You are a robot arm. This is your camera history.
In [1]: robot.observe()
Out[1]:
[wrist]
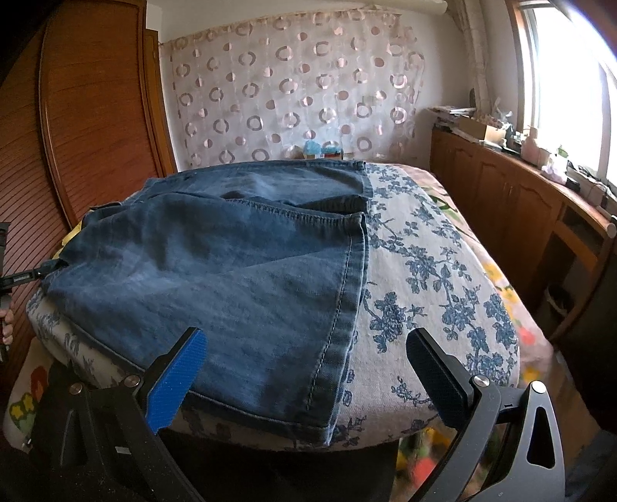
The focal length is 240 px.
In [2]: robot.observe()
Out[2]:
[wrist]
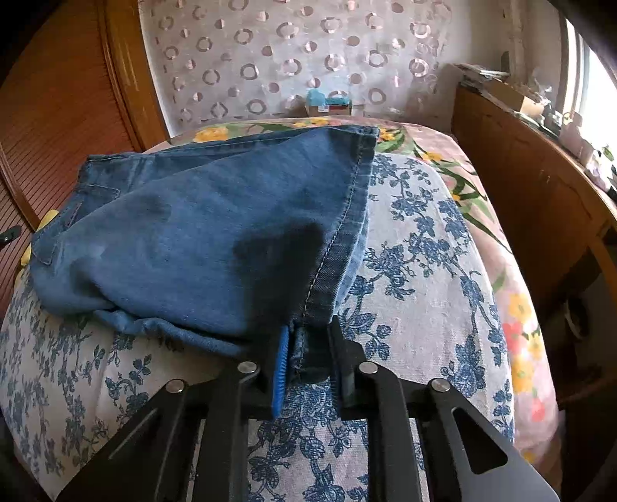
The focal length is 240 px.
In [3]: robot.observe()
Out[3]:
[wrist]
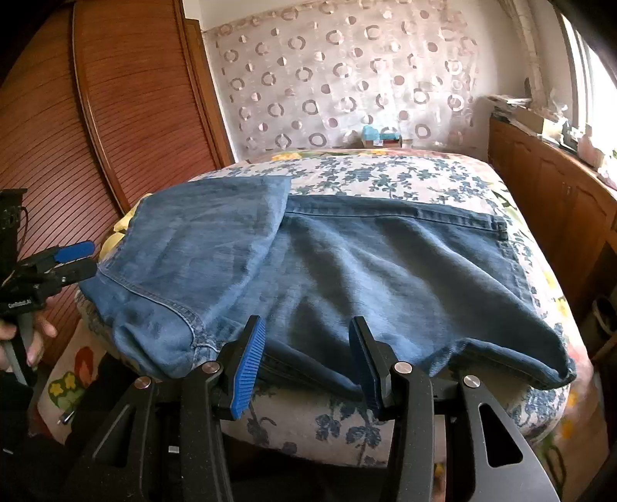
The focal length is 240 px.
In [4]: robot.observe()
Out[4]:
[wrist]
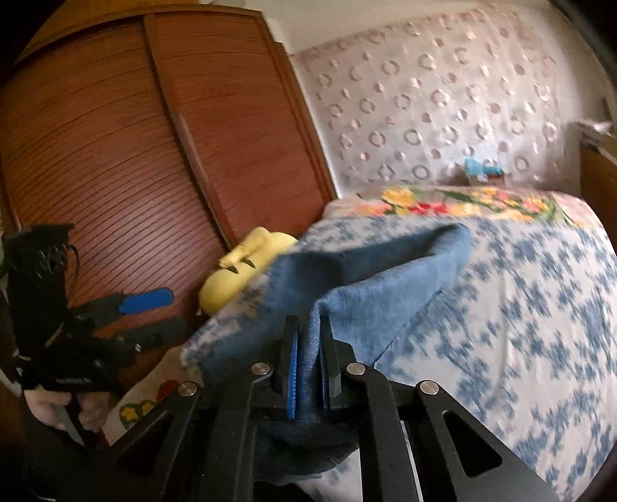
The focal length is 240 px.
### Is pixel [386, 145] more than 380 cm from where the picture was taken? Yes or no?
No.

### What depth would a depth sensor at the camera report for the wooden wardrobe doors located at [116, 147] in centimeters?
Depth: 53.1 cm.

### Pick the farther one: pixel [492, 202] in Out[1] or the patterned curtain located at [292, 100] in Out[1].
I think the patterned curtain located at [292, 100] in Out[1].

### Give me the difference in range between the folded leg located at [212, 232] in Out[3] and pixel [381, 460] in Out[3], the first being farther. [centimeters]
I'd say 17.1 cm.

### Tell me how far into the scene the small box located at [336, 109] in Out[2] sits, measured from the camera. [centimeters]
That's 137.0 cm.

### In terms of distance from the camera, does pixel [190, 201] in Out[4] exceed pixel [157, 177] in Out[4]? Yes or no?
Yes.

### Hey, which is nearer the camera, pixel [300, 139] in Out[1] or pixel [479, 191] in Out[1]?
Going with pixel [479, 191] in Out[1].

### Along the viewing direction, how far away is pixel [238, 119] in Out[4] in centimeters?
Close to 86.7 cm.

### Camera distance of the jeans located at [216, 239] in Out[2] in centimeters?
Roughly 14.8 cm.

